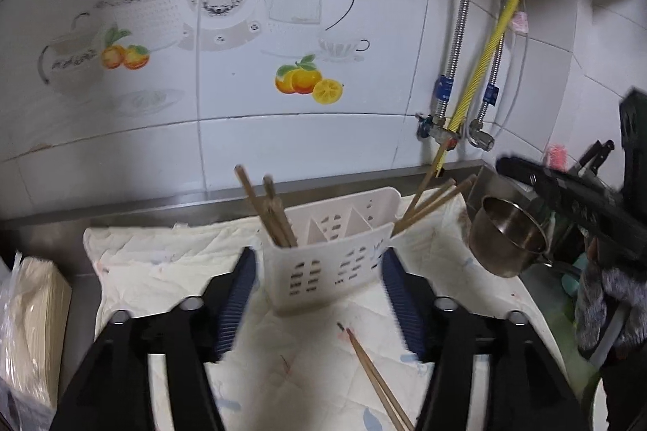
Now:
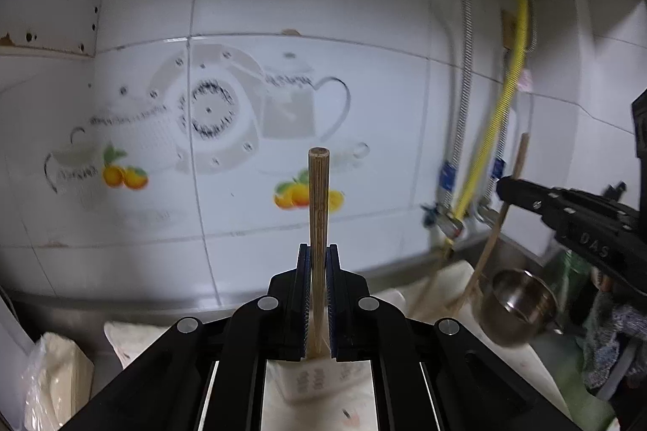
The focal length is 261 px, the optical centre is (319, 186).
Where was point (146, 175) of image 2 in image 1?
[148, 53]
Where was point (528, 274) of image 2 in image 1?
[517, 207]
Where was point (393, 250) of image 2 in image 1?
[387, 157]
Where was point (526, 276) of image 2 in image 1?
[515, 209]
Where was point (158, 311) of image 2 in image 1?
[142, 210]
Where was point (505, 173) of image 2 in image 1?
[498, 102]
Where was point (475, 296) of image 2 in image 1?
[464, 223]
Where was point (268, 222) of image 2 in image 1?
[266, 106]
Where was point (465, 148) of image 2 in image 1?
[460, 68]
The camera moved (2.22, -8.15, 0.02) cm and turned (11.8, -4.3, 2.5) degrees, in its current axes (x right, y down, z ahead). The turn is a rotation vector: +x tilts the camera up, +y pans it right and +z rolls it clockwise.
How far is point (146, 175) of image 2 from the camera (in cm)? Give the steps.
Same point in image 1: (148, 53)
Lens distortion: too large to triangulate
Estimated depth ≈ 26.5 cm
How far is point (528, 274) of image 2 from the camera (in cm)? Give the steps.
Same point in image 1: (517, 207)
Lens distortion: too large to triangulate
Estimated depth ≈ 43.0 cm
